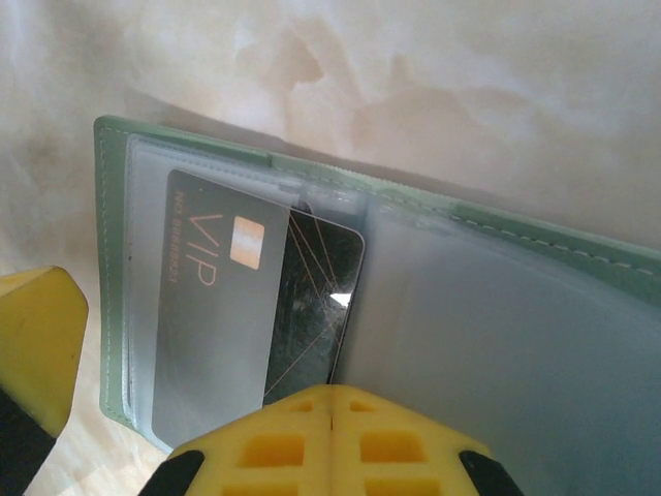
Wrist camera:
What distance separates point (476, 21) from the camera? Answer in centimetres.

That's 7 centimetres.

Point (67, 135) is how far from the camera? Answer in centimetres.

The camera is 14 centimetres from point (67, 135).

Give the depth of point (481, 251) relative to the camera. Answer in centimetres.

I'd say 8 centimetres.

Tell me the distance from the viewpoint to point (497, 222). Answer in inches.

Its depth is about 3 inches.

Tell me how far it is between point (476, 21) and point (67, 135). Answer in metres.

0.13 metres or so.

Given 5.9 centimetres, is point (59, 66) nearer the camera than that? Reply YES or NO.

NO

